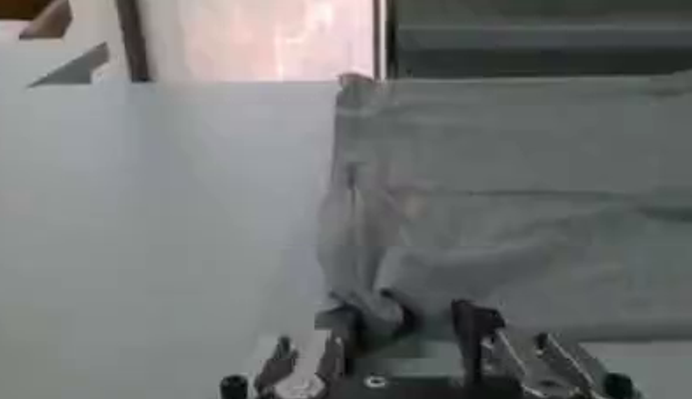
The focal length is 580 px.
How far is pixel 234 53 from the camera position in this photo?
1.674 m

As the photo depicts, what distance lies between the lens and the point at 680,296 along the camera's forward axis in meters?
0.232

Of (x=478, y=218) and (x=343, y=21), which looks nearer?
(x=478, y=218)

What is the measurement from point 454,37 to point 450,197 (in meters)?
0.781

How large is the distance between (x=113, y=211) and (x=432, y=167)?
7.23 inches

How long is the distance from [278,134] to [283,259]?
161 mm

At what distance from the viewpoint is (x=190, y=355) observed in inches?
8.55

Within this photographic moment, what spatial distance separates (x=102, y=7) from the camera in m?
1.650

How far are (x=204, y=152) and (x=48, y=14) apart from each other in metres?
1.090

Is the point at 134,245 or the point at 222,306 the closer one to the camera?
the point at 222,306

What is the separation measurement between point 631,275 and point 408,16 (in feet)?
3.143

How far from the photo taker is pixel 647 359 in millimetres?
203

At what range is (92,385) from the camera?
20.6cm

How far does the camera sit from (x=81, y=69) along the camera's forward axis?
0.646 metres

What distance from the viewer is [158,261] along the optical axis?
0.275 metres

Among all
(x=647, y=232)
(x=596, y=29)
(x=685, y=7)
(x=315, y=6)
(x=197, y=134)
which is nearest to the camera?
(x=647, y=232)

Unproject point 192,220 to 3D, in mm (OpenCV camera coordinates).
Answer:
(-80, 11, 308)

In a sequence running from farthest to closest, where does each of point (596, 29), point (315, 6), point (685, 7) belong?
point (315, 6), point (685, 7), point (596, 29)

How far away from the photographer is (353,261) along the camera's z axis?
0.829 ft

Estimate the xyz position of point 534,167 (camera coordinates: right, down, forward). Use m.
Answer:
(0.116, -0.019, 0.349)

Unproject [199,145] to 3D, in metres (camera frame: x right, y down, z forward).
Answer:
(-0.100, -0.038, 0.401)

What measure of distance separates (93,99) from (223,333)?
1.149 feet

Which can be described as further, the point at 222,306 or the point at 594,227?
the point at 594,227
